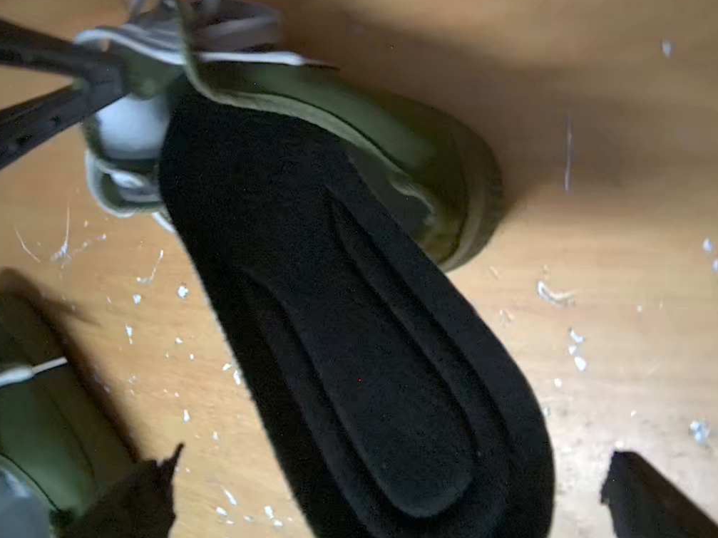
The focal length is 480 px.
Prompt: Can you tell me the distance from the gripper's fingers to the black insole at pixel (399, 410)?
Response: 3.1 cm

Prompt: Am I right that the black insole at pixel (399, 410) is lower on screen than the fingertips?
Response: no

